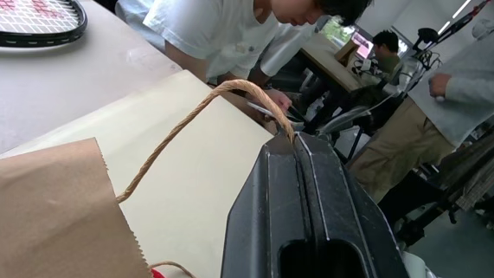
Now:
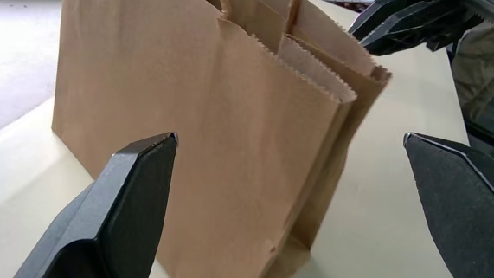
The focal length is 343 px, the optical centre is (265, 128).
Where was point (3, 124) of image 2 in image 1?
out of view
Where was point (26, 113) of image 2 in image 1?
out of view
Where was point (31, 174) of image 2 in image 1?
out of view
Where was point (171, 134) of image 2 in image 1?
on the gripper
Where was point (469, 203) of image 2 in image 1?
on the gripper
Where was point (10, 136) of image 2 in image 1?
out of view
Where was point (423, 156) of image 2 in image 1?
on the gripper
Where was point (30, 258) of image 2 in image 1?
on the gripper
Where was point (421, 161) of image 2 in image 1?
on the gripper
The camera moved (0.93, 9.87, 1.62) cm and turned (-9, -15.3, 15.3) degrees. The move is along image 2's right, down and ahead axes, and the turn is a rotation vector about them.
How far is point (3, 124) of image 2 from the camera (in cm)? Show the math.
Match in image 1: out of view, so can't triangulate
Depth by eye: about 25.6 cm
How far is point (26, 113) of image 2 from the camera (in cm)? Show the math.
Match in image 1: out of view, so can't triangulate
Depth by eye: about 27.0 cm
